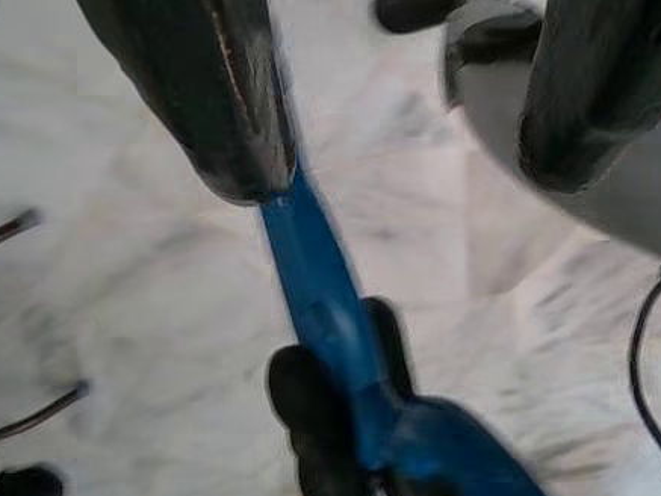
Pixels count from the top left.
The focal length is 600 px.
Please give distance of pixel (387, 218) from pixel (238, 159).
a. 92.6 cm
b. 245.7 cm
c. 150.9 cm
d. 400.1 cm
a. 92.6 cm
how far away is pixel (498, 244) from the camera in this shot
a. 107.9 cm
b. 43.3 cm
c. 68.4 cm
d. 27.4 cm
a. 107.9 cm
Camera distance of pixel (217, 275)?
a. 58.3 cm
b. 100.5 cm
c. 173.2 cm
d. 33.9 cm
b. 100.5 cm
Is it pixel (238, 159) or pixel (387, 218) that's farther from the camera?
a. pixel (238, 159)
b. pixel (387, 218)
b. pixel (387, 218)
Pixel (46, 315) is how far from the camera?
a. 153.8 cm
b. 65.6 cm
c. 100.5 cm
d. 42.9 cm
c. 100.5 cm
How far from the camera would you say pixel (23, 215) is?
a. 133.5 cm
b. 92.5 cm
b. 92.5 cm
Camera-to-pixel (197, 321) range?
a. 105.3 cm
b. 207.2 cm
a. 105.3 cm
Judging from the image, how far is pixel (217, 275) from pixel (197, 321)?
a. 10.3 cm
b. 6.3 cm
a. 10.3 cm
